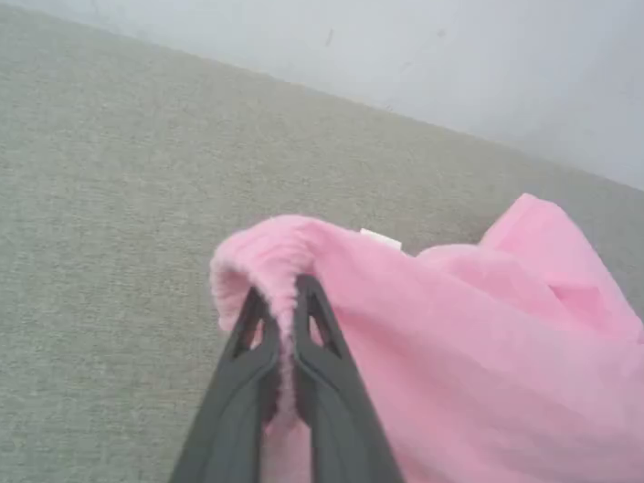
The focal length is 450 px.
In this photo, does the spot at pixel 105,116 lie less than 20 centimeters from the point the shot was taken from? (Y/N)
N
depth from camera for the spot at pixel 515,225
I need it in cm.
30.5 centimeters, roughly.
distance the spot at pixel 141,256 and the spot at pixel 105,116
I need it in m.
approx 0.112 meters
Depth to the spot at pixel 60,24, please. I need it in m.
0.334 meters or so.
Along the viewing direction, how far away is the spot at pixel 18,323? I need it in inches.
Around 7.1 inches.
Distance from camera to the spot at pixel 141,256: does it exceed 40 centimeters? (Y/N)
N
